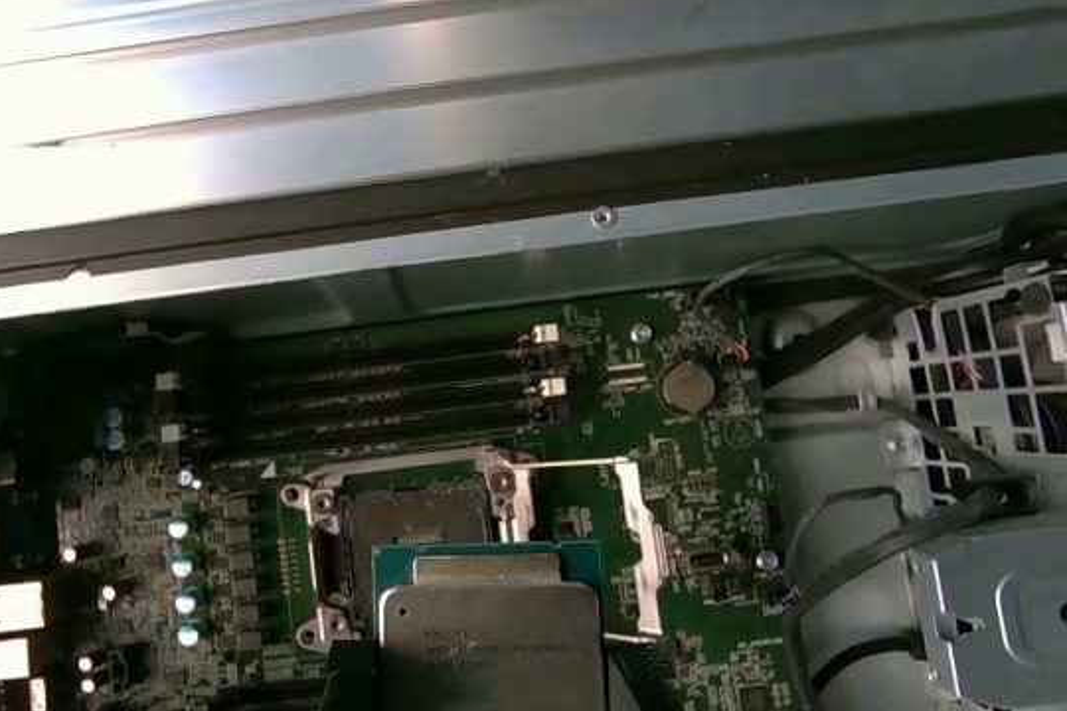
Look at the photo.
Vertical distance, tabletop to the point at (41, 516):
1.6 centimeters.
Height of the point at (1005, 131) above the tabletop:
15.8 centimeters.
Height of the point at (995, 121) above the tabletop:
15.8 centimeters.
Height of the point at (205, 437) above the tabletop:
1.6 centimeters.
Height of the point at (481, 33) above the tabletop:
0.0 centimeters.
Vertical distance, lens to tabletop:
32.6 centimeters.
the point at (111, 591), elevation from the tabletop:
2.3 centimeters.
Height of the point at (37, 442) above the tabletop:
1.5 centimeters.
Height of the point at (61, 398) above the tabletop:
1.5 centimeters.
